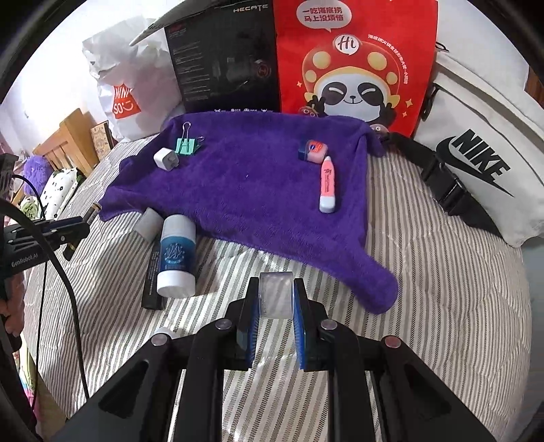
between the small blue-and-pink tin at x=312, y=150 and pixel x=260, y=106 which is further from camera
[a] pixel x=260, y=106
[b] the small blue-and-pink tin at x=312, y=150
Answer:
a
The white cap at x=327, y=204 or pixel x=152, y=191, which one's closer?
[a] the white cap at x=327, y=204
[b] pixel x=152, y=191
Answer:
a
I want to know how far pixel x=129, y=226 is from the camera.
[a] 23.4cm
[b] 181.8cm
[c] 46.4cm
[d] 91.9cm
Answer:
a
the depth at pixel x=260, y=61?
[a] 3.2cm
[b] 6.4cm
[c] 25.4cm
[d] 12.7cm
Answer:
c
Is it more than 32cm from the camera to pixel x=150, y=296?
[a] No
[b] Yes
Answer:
a
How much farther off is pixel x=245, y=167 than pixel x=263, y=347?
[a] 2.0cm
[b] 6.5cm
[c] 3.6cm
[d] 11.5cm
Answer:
d
